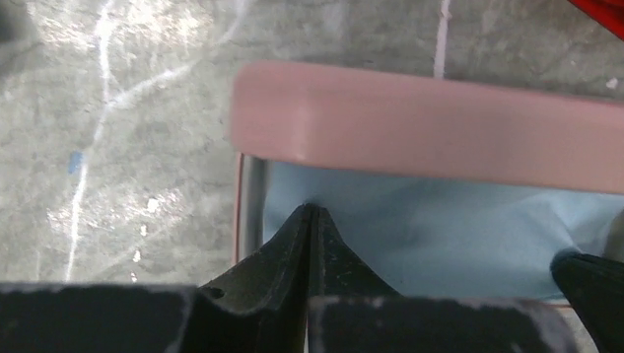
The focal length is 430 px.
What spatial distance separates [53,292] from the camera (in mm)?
35

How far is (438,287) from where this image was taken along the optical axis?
6.59 inches

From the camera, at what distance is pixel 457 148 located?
62 mm

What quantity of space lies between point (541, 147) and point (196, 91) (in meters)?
0.106

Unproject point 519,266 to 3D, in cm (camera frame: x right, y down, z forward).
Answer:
(8.3, 3.6, 16.7)

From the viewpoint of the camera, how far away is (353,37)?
138mm

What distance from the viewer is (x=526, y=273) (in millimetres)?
169

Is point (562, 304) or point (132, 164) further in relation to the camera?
point (562, 304)

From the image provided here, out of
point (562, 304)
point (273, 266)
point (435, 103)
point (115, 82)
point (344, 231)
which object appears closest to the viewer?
point (435, 103)

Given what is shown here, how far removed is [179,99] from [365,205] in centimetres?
7.2

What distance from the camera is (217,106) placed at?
141 mm

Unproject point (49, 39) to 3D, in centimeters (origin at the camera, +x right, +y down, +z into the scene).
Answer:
(-7.9, -4.1, 12.9)

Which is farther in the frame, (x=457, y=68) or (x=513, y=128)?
(x=457, y=68)

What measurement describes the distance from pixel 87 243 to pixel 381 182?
0.104 metres

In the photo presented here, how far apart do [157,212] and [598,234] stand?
0.172 metres

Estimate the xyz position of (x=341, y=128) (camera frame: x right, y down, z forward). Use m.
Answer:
(0.004, -0.007, 0.060)

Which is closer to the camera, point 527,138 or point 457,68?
point 527,138

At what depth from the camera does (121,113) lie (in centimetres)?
13.8

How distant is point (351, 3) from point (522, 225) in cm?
10.5

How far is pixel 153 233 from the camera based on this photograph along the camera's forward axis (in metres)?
0.152

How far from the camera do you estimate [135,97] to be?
137mm

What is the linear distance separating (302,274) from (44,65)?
102 millimetres

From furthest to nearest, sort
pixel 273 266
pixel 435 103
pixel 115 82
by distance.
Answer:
pixel 115 82
pixel 273 266
pixel 435 103
